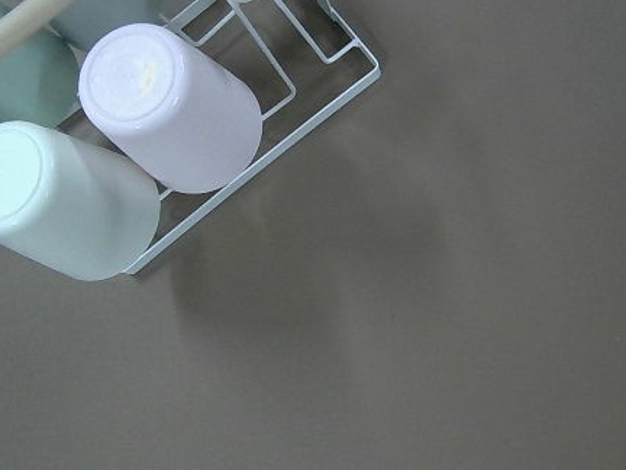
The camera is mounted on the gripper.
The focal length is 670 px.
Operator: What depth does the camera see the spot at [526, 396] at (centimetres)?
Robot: 40.9cm.
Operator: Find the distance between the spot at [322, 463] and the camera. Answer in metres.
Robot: 0.428m.
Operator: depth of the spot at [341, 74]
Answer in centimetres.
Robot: 47.1cm.
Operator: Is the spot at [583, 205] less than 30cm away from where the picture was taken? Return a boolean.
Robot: False
